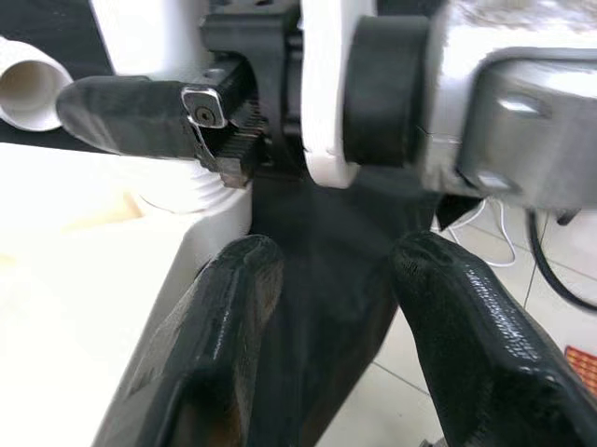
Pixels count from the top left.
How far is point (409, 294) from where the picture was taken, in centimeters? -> 8.8 cm
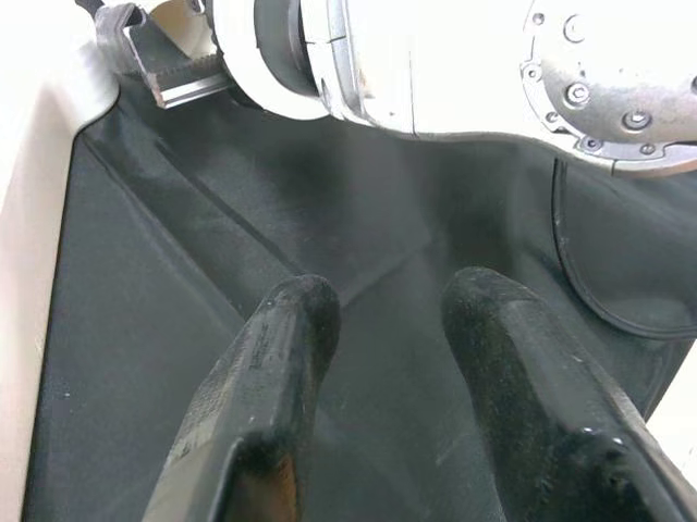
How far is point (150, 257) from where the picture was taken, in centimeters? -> 19.7 cm
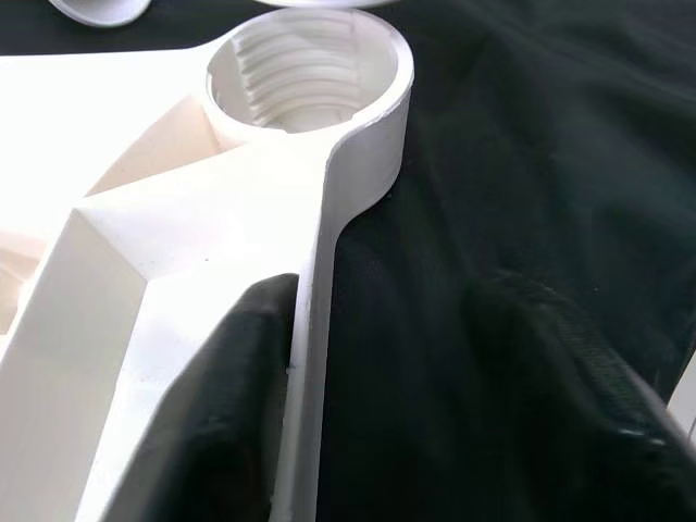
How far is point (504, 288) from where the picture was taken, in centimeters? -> 8.5 cm
